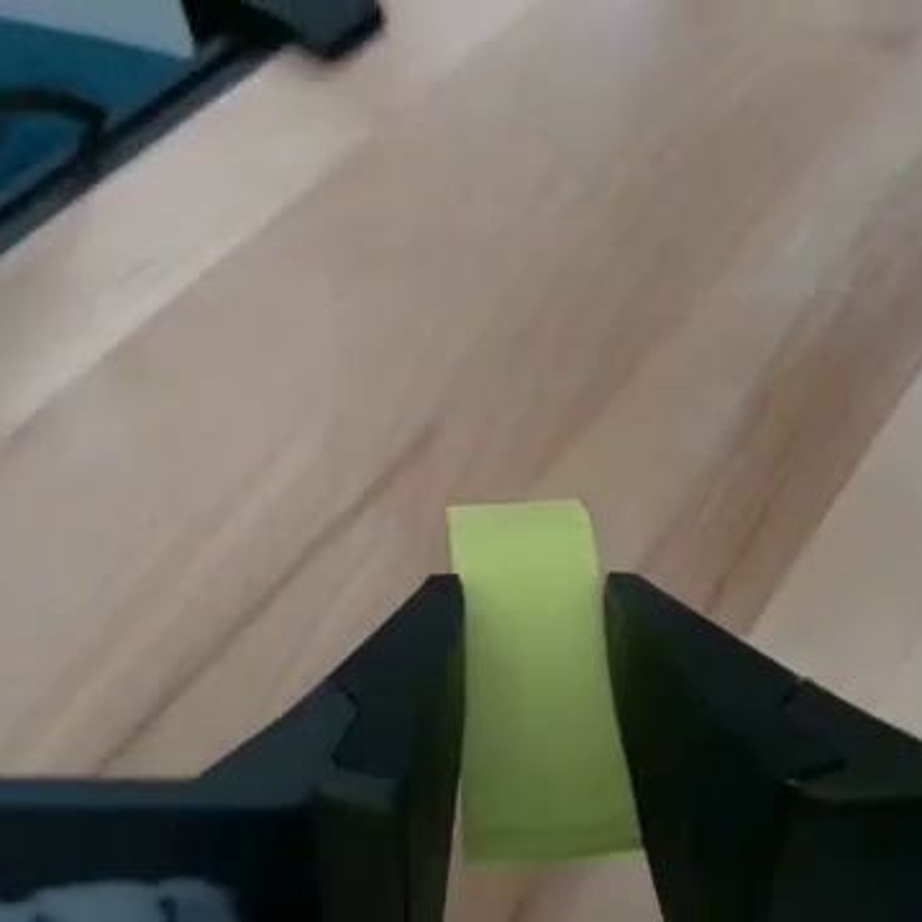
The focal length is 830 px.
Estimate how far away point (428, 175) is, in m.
0.203
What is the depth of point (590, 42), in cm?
22.7
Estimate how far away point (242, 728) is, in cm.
13.9
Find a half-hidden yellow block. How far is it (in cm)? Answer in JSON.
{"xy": [528, 672], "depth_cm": 9.8}
